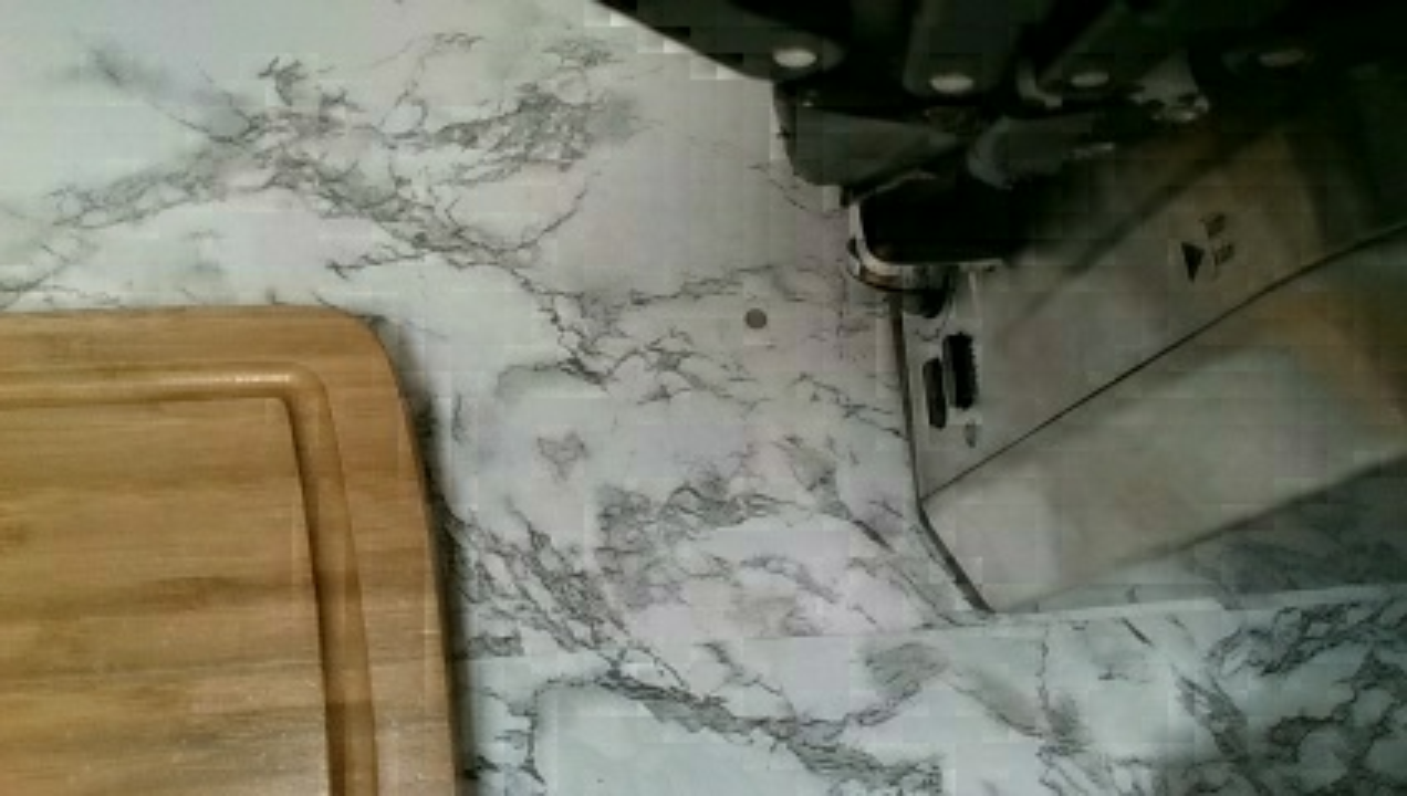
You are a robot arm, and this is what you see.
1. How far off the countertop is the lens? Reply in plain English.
It's 26.4 cm up.
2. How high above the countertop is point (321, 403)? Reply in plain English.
Its height is 2.0 cm.
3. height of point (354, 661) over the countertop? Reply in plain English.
Its height is 2.0 cm.
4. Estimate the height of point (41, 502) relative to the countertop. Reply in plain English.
It's 2.0 cm up.
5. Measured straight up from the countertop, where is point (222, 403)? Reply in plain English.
Its height is 2.0 cm.
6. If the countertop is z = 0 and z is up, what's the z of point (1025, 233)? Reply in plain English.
It's 10.1 cm up.
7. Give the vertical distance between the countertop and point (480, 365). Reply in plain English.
Its height is 0.0 cm.
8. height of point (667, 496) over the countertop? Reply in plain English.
It's 0.0 cm up.
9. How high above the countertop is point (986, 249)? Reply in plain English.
Its height is 9.2 cm.
